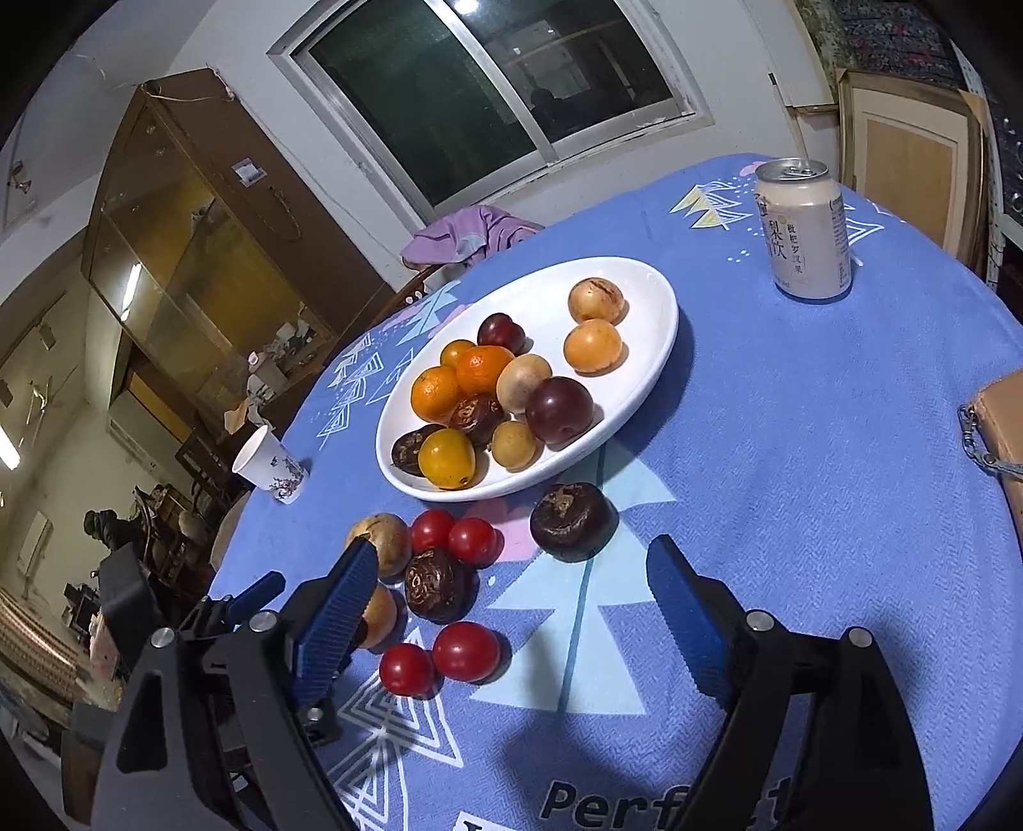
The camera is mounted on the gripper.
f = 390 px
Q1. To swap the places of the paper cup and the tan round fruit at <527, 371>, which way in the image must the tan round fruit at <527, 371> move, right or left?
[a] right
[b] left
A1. b

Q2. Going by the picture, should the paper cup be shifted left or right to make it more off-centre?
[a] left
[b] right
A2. a

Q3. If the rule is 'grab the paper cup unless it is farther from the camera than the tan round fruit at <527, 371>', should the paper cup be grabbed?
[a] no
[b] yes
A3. a

